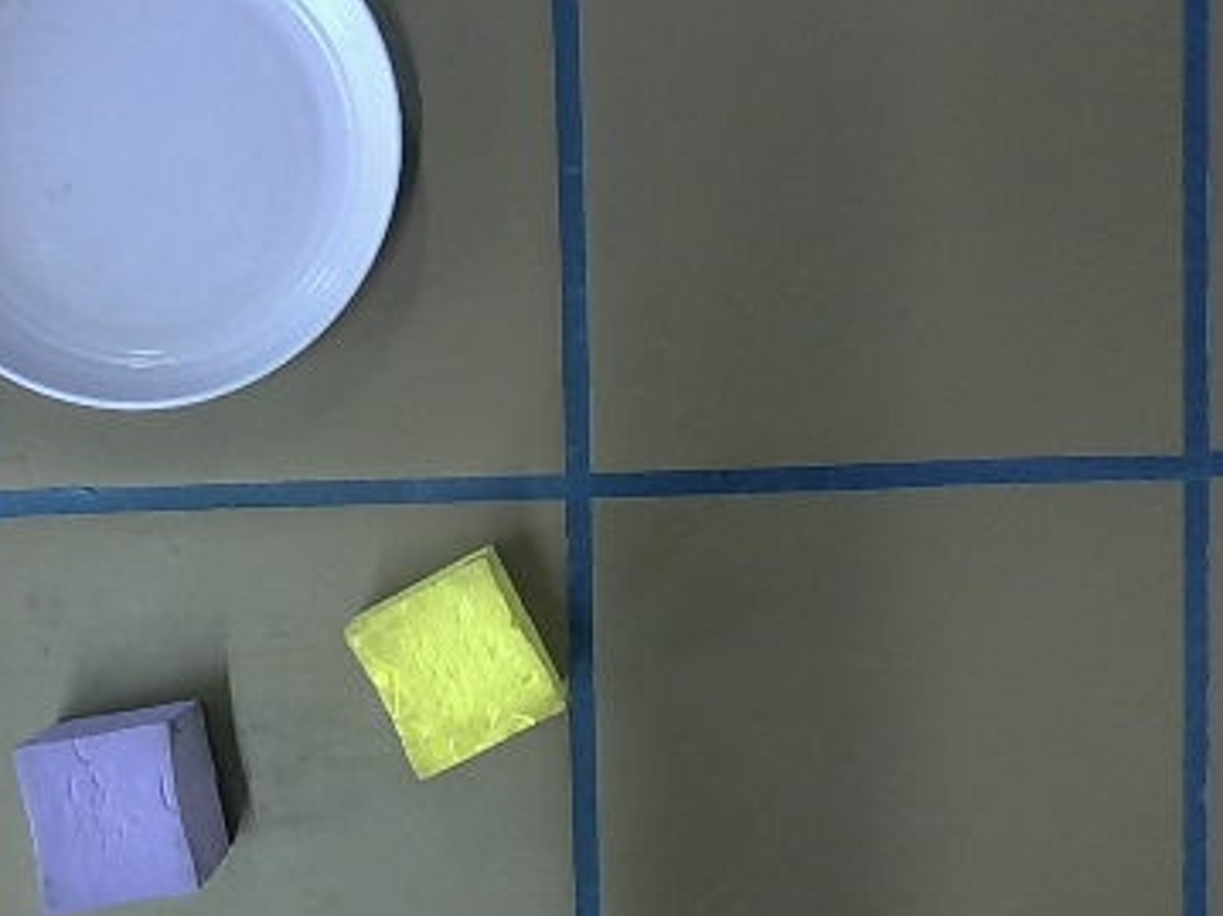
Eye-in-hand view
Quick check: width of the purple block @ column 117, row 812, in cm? About 7.2 centimetres
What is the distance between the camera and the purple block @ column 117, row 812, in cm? About 55.9 centimetres
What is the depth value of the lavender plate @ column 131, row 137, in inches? About 23.8 inches
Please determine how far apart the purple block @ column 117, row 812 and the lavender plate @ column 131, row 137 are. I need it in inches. About 10.0 inches
